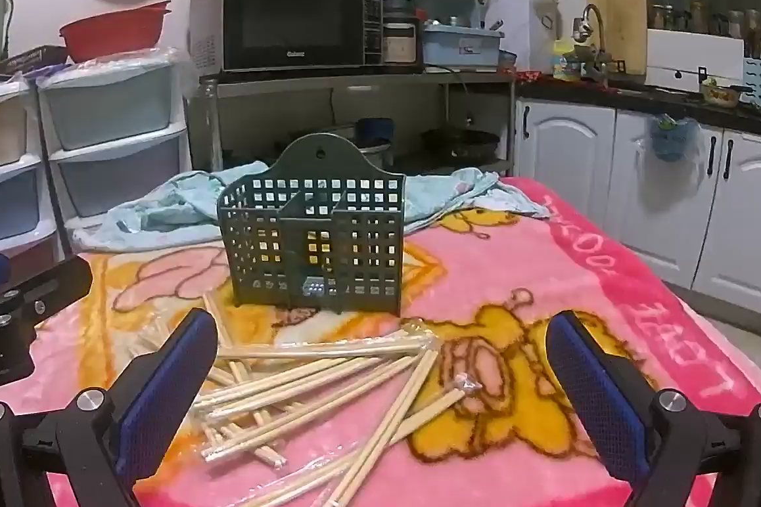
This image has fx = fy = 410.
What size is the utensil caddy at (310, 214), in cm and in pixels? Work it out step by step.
True size ≈ 17.6 cm
Edges: (307, 306), (313, 134)
Size in pixels = √((313 - 307)² + (306 - 134)²) = 172 px
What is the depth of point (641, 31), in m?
1.473
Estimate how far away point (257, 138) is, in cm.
128.5
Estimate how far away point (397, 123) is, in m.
1.653
